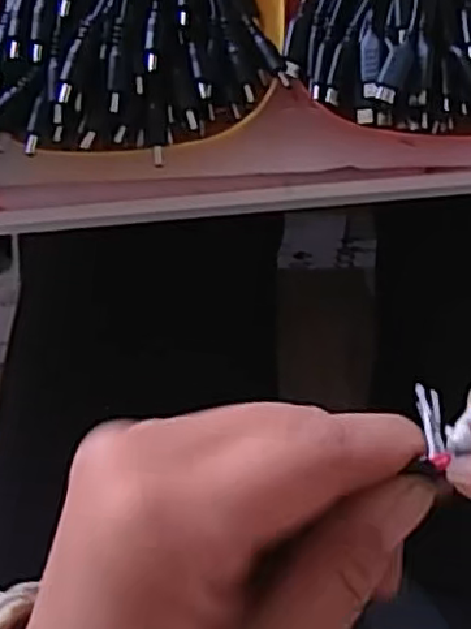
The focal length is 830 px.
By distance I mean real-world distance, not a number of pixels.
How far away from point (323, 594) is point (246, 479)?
33 mm

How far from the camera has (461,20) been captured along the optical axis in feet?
1.12

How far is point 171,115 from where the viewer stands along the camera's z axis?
1.112 ft

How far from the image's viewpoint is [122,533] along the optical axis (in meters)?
0.17

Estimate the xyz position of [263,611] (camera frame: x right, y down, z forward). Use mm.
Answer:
(6, 63, 190)

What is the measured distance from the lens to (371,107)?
0.34m

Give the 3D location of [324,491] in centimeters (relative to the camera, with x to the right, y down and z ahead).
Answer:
(2.0, 3.8, 18.9)

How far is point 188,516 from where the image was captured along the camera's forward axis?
0.17 meters

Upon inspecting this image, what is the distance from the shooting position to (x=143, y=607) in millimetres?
176

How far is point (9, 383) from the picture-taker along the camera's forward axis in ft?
1.44

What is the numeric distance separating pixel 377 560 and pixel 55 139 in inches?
8.45

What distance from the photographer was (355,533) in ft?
0.64

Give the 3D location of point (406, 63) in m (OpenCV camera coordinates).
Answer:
(0.071, -0.103, 0.327)

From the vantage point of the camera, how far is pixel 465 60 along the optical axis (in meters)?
0.33

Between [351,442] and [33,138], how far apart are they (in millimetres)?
203
